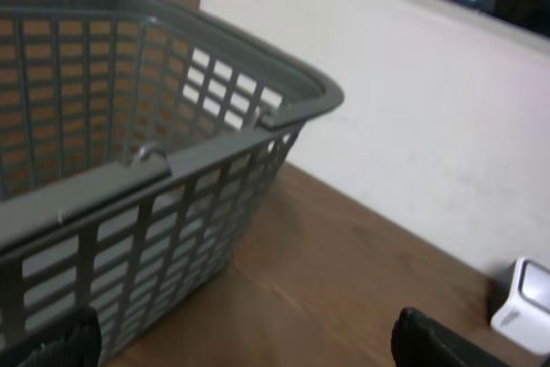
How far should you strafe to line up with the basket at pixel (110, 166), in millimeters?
53 mm left

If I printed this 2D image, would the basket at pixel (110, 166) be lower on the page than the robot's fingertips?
no

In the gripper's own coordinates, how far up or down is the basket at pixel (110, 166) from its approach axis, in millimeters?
21 mm up

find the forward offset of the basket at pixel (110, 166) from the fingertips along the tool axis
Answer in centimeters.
6.4 cm

